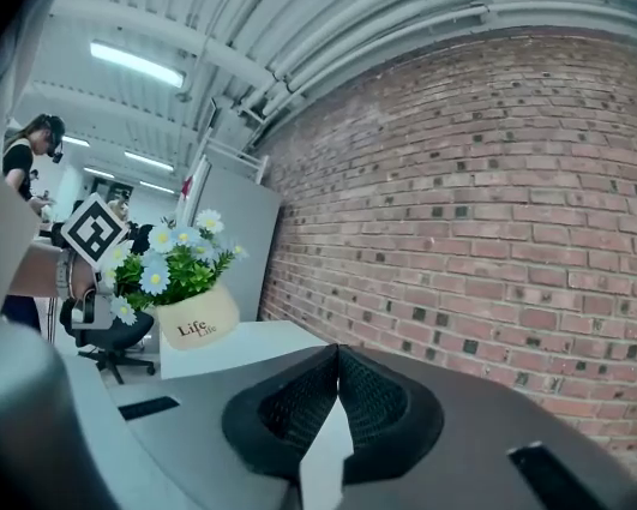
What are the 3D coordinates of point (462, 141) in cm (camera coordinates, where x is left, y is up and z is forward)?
(-51.2, 42.6, 48.1)

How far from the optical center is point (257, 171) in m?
1.676

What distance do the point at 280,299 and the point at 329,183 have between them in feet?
2.471

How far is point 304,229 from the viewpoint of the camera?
1.061m

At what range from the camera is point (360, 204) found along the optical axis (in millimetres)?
788

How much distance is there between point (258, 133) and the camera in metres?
1.991

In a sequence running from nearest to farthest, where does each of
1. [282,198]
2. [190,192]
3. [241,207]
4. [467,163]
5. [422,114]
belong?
[467,163]
[422,114]
[190,192]
[241,207]
[282,198]

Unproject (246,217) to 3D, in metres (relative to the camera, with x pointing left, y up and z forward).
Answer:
(0.434, 0.223, 1.063)

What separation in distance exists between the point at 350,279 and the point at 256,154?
2.277 meters

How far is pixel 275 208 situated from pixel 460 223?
1047 mm

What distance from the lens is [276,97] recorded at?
4.526 ft

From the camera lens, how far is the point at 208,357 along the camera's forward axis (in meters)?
0.467

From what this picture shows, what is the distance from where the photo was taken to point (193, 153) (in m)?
3.098

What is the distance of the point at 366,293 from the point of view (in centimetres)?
68.3

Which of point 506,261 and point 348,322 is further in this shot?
point 348,322

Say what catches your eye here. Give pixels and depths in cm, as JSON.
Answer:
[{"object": "pot", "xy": [203, 322], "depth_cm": 24.2}]

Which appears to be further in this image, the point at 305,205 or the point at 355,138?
the point at 305,205

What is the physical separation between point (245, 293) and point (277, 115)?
197.1 centimetres
